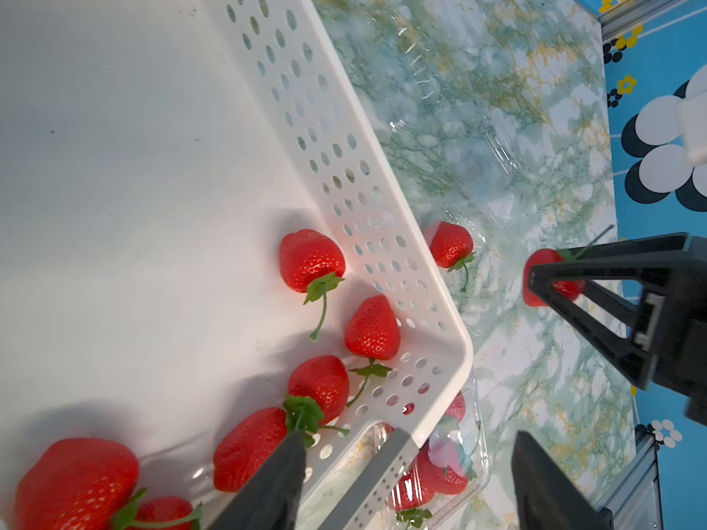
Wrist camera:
Question: What depth would a depth sensor at the camera report for the basket at (321, 134)? Reply in plain English.
Answer: The basket at (321, 134) sits 20.6 centimeters from the camera.

Question: Can you tell how far pixel (22, 371) is from the camera? Reply in plain English.
Answer: Pixel (22, 371) lies at roughly 17.7 centimeters from the camera.

Question: depth of pixel (49, 344)
Reply in plain English.
Answer: Pixel (49, 344) appears at a camera distance of 18.1 centimeters.

